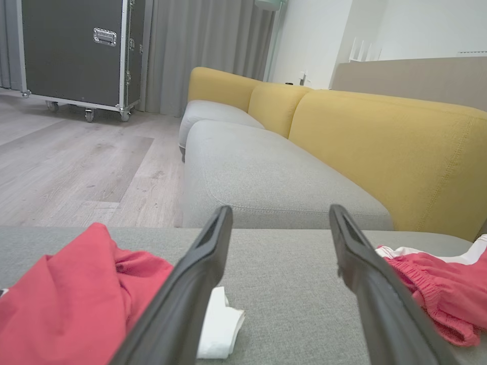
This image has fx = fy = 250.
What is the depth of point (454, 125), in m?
0.654
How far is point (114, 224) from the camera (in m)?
0.895
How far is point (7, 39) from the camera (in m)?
2.350
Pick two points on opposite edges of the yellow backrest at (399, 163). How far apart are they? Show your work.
Real size: about 41.3 cm
Endpoints: (392, 219), (409, 99)
Apparent size = sqrt((409 - 392)^2 + (219 - 99)^2) = 121 px
